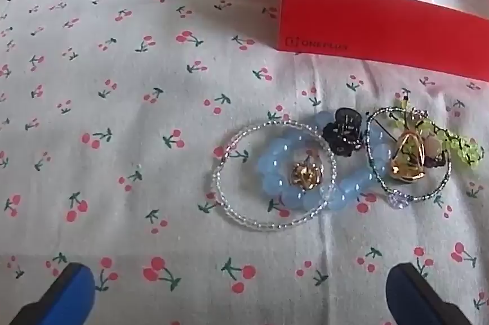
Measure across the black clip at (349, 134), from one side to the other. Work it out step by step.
Actual size ≈ 2.0 cm
Edges: (332, 122), (362, 144)
Size in pixels = √((362 - 332)² + (144 - 122)²) = 37 px
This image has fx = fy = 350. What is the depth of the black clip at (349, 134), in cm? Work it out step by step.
Depth = focal length · actual size / size in pixels = 350 · 2.0 / 37 = 18.9 cm
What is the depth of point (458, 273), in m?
0.148
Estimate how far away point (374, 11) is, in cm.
17.8
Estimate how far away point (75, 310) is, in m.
0.090
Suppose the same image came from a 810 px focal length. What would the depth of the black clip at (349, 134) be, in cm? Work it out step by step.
Depth = focal length · actual size / size in pixels = 810 · 2.0 / 37 = 43.8 cm
